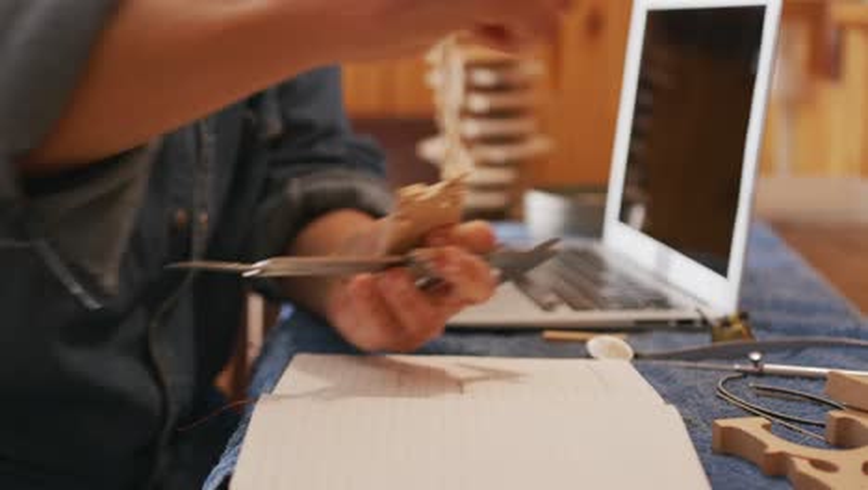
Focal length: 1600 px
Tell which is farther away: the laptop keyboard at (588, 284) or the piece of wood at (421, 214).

The laptop keyboard is the farther one.

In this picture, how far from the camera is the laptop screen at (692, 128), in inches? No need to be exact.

The laptop screen at (692, 128) sits about 46 inches away.

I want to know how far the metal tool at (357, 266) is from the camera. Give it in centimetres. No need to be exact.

Close to 94 centimetres.

